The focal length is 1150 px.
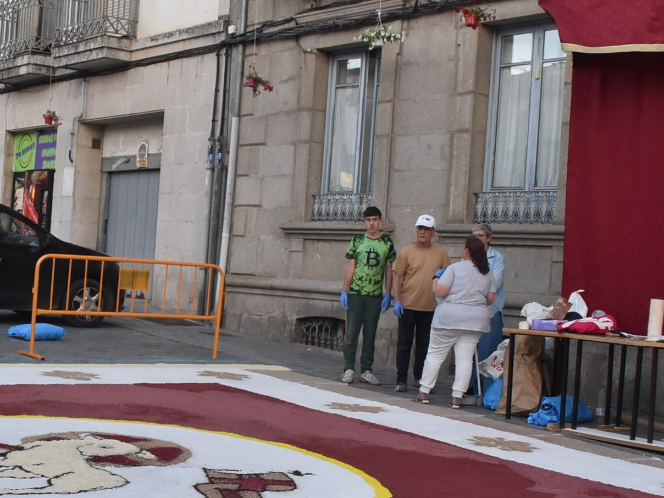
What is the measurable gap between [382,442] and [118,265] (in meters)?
7.69

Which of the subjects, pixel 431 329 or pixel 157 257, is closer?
pixel 431 329

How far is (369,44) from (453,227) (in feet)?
8.52

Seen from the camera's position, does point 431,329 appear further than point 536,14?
No

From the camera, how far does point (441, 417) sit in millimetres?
10331

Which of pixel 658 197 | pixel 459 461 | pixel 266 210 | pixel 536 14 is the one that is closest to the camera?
pixel 459 461

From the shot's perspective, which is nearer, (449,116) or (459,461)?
(459,461)

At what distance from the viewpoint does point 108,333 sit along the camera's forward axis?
15.0 metres

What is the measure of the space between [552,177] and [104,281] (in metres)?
5.96

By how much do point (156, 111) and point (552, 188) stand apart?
25.5 feet

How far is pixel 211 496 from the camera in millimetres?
6109

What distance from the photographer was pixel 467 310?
11033 mm

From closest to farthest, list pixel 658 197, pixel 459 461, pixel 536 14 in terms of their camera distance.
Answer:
pixel 459 461
pixel 658 197
pixel 536 14

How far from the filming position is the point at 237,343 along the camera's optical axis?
51.3ft

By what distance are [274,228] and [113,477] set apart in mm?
10298

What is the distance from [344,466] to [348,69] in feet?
31.2

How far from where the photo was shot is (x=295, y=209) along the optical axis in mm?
16207

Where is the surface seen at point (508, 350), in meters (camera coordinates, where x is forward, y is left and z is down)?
(10.88, -1.60, 0.95)

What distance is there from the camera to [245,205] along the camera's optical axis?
17.0 m

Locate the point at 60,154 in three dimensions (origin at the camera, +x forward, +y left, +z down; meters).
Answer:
(20.92, 5.00, -1.76)

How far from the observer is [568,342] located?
36.2ft

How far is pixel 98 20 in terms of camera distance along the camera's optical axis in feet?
63.9

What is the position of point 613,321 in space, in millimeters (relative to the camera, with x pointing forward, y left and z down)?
(10382, -2399, 646)
